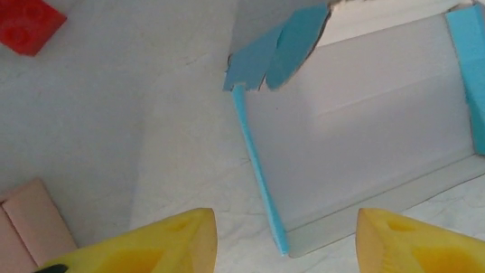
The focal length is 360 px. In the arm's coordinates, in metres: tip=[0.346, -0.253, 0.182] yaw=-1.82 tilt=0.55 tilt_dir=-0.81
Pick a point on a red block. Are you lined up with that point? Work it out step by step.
Red block: at (29, 22)
Spot straight below the gripper: (213, 144)
Offset right in the picture ≈ -0.104 m
Offset up in the picture ≈ 0.076 m
Picture right, in the arm's axes = (cos(yaw), sin(yaw)) = (cos(-1.82), sin(-1.82)) = (-0.247, -0.969)
Picture up, in the arm's axes = (-sin(yaw), cos(yaw)) = (0.969, -0.247)
Move = offset right × picture right + offset up × picture up = -0.104 × (-0.247, -0.969) + 0.076 × (0.969, -0.247) = (0.099, 0.082) m
Goal = tip + move = (0.346, -0.253) + (0.099, 0.082) = (0.445, -0.171) m
Length of the move = √(0.099² + 0.082²) = 0.129 m
Lined up (within 0.02 m)? 0.129 ≥ 0.02, so no
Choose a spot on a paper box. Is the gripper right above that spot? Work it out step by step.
Paper box: at (368, 105)
Spot straight below the gripper: (213, 144)
Offset right in the picture ≈ 0.120 m
Offset up in the picture ≈ 0.025 m
Picture right, in the arm's axes = (cos(yaw), sin(yaw)) = (cos(-1.82), sin(-1.82)) = (-0.247, -0.969)
Picture up, in the arm's axes = (-sin(yaw), cos(yaw)) = (0.969, -0.247)
Move = offset right × picture right + offset up × picture up = 0.120 × (-0.247, -0.969) + 0.025 × (0.969, -0.247) = (-0.005, -0.122) m
Goal = tip + move = (0.346, -0.253) + (-0.005, -0.122) = (0.341, -0.375) m
Length of the move = √((-0.005)² + (-0.122)²) = 0.122 m
Lined up (within 0.02 m)? 0.122 ≥ 0.02, so no
